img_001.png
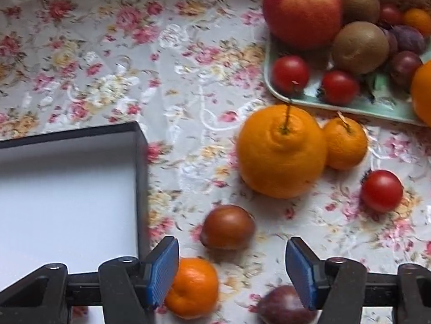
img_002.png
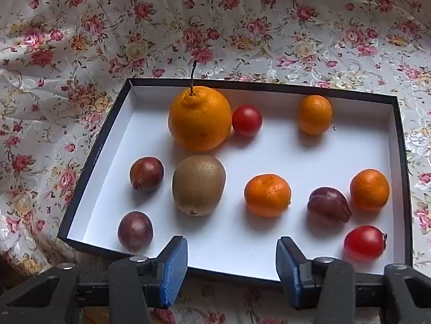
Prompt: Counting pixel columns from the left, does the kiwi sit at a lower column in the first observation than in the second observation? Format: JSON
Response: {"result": "no"}

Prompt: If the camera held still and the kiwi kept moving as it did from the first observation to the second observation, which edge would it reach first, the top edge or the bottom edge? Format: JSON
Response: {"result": "the bottom edge"}

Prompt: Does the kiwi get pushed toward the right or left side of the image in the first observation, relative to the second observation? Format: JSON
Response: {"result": "right"}

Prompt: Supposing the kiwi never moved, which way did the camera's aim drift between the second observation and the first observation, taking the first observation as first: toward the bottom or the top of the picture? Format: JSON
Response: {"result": "the top"}

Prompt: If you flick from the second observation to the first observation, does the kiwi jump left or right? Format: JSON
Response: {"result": "right"}

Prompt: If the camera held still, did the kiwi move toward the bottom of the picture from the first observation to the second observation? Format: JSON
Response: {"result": "yes"}

